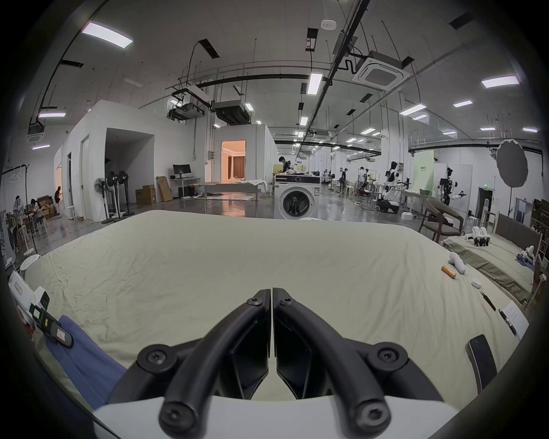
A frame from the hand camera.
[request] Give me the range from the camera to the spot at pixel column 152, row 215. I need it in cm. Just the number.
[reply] 98
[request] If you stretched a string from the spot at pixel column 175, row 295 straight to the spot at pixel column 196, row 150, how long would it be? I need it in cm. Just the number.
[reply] 711
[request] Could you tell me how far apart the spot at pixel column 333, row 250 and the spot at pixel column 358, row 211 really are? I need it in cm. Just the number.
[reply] 426
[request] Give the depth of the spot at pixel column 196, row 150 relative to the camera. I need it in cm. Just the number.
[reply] 593
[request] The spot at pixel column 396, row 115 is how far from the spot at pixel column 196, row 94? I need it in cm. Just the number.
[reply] 779
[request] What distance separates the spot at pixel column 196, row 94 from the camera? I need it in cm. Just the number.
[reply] 350
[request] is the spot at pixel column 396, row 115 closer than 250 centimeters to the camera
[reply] No
